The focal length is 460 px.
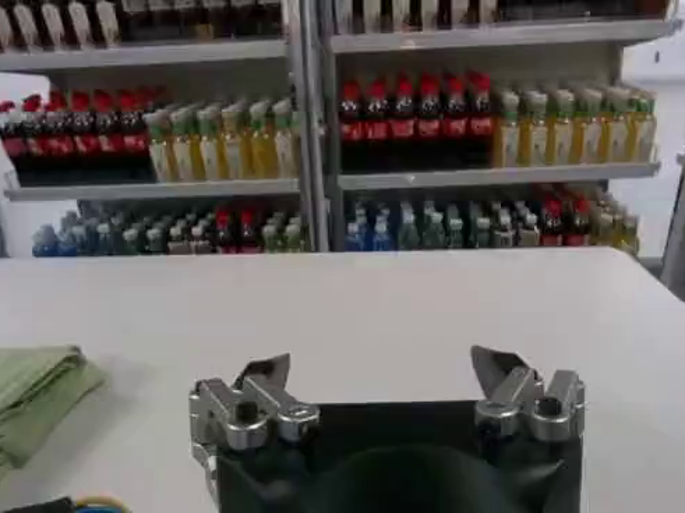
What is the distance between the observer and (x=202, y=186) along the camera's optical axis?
4.377 feet

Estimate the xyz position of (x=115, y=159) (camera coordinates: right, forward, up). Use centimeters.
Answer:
(-65.3, 137.5, 27.8)

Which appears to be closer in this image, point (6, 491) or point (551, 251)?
point (6, 491)

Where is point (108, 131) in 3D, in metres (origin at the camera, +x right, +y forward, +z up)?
(-0.654, 1.337, 0.348)

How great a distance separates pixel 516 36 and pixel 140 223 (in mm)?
1220

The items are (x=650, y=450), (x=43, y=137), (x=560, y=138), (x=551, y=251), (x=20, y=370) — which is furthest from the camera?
(x=43, y=137)

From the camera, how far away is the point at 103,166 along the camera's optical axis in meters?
1.392

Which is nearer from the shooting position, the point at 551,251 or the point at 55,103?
the point at 551,251

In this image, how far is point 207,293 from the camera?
53.6cm

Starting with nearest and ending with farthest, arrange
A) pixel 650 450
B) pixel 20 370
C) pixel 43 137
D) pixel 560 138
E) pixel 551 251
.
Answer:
1. pixel 650 450
2. pixel 20 370
3. pixel 551 251
4. pixel 560 138
5. pixel 43 137

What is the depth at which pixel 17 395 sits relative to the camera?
1.096 feet

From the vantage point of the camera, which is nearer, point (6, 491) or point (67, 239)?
point (6, 491)

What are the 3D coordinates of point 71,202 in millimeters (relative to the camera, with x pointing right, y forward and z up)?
(-1144, 2029, 226)

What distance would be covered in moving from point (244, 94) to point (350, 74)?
1.166 feet

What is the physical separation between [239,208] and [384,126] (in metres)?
0.567

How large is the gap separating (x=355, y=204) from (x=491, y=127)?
48.3cm

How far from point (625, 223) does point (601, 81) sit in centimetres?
51.3

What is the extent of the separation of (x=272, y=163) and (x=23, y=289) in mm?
827

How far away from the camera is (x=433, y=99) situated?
123.4cm

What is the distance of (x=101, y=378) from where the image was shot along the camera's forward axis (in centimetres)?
39.2

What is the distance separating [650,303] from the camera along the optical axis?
0.448 metres

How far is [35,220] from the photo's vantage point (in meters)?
2.149

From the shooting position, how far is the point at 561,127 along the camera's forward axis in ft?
3.932
